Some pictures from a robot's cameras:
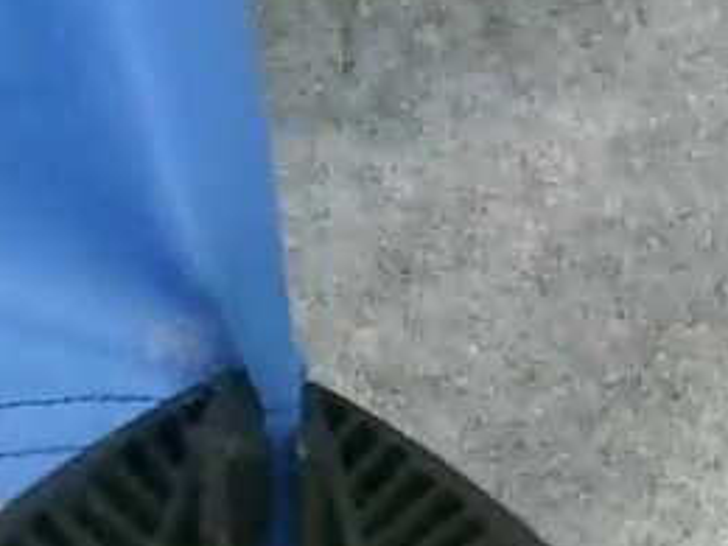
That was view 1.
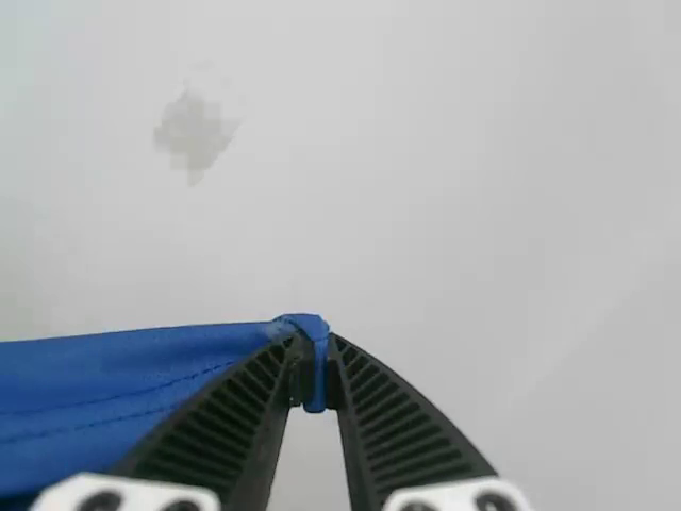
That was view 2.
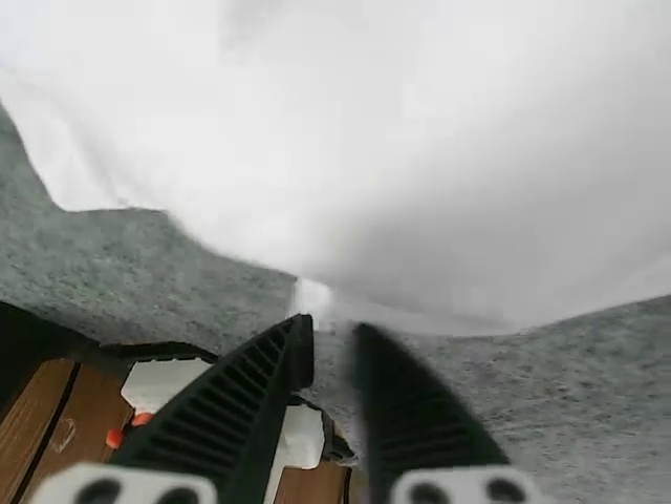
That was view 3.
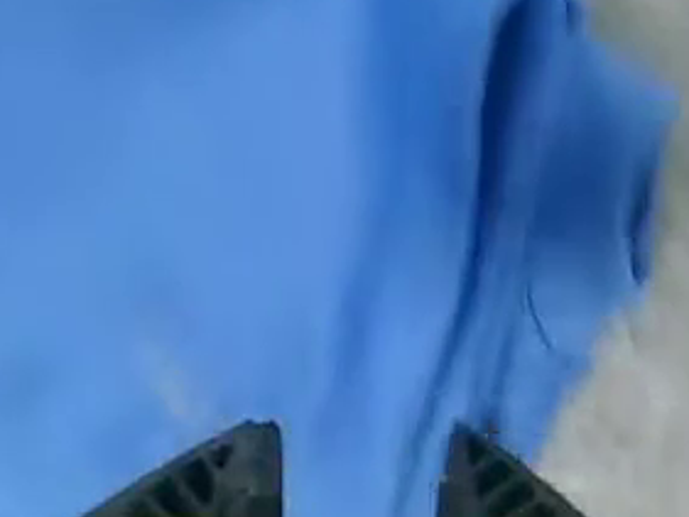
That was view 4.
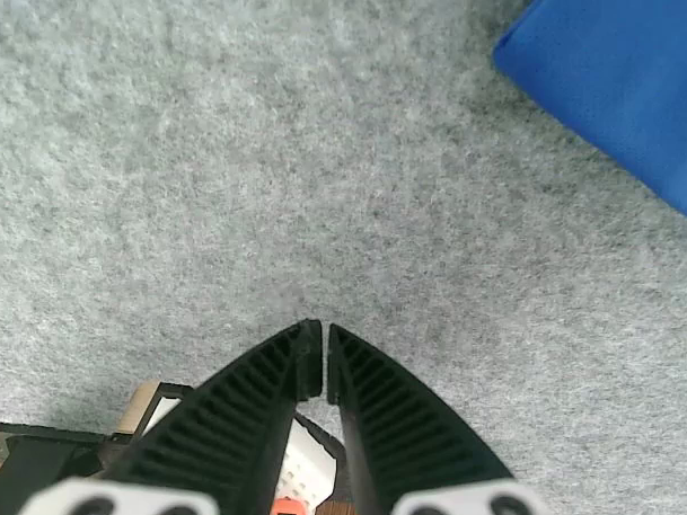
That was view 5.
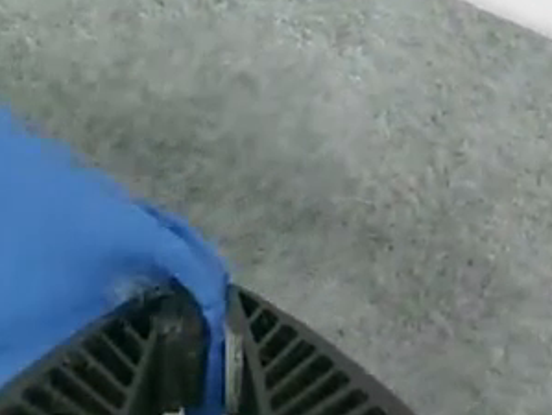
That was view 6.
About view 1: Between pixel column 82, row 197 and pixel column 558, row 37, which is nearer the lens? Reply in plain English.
Closer: pixel column 82, row 197
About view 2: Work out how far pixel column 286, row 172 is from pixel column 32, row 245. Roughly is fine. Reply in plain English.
I get 25 centimetres.
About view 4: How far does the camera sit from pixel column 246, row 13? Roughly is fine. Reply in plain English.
The depth is 20 centimetres.
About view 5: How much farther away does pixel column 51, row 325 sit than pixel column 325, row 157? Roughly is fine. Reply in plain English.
It's 7 centimetres farther away.
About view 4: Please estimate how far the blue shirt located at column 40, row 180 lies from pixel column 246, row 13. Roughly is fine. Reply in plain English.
Looks like 5 centimetres.
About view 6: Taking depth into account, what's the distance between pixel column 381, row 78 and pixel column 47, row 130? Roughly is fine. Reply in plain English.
Straight line: 17 centimetres.
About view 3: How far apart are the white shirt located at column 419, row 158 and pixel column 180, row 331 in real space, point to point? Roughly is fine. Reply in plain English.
~14 centimetres
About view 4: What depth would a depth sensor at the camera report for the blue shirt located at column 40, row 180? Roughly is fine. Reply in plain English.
20 centimetres from the camera.
